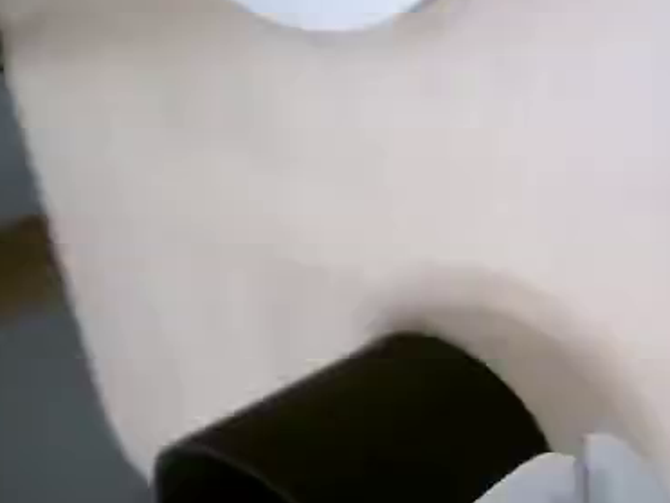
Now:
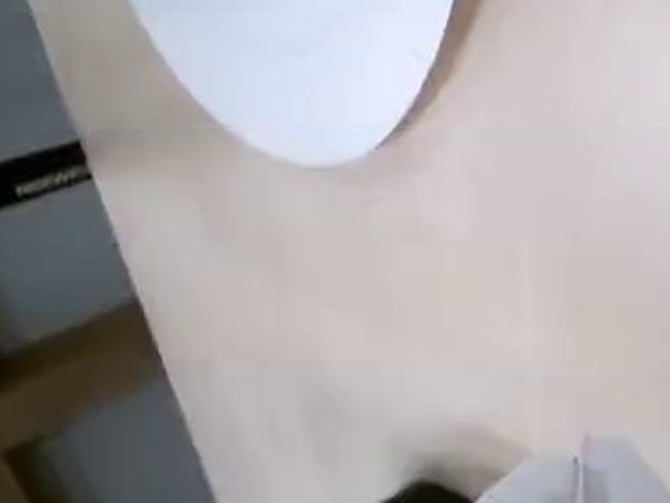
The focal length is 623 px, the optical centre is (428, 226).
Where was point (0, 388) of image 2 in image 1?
out of view
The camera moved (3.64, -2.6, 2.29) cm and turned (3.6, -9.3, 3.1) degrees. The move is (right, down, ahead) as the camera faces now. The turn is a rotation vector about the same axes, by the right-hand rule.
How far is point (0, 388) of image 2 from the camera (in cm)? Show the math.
In image 1: out of view, so can't triangulate
Depth ~ 59.2 cm
